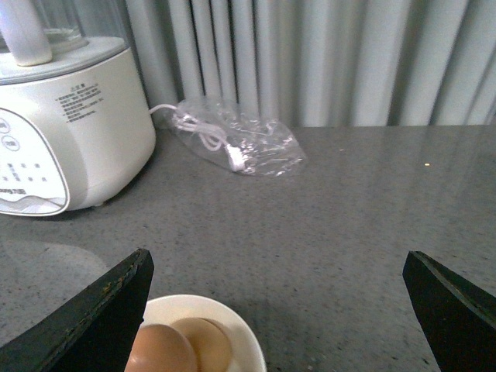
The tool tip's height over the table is 15.8 centimetres.
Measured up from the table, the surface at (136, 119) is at 8.7 centimetres.
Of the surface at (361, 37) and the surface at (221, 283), the surface at (361, 37) is higher.
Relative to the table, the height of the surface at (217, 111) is 5.3 centimetres.
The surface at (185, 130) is 1.8 centimetres above the table.
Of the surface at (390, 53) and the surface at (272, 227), the surface at (272, 227) is lower.
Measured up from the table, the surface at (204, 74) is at 10.0 centimetres.
